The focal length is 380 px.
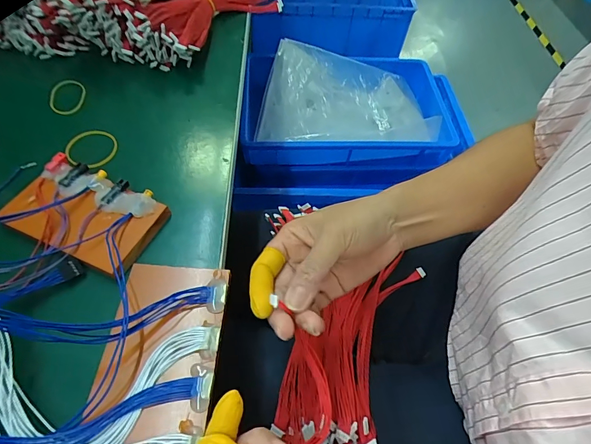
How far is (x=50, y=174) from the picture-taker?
32.4cm

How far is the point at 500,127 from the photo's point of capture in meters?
2.11

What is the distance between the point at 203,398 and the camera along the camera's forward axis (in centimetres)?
23.1

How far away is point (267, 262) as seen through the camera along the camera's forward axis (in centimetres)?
30.2

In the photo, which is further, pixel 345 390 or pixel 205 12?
pixel 205 12

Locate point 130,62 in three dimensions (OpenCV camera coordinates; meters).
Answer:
(-0.196, -0.190, 0.442)

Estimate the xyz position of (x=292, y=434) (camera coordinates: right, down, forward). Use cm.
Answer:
(-0.3, 17.8, 31.8)

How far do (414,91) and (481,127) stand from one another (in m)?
1.42

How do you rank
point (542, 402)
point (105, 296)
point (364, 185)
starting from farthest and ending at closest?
point (364, 185) → point (105, 296) → point (542, 402)

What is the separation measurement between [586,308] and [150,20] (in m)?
0.46

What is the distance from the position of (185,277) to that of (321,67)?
0.68 m

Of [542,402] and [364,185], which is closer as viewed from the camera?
[542,402]

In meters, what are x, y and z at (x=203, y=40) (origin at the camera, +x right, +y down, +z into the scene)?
(-0.109, -0.215, 0.443)

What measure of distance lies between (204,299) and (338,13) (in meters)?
1.12

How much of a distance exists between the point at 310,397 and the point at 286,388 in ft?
0.08

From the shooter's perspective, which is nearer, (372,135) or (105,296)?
(105,296)

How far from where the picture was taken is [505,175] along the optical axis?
14.29 inches

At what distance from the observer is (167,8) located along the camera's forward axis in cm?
43.2

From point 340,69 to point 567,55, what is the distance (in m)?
2.16

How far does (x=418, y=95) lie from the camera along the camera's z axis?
89.3 centimetres

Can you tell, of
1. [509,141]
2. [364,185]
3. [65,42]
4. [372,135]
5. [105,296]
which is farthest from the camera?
[364,185]

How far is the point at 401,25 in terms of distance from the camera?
1.17m

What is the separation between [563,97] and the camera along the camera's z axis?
0.31 m
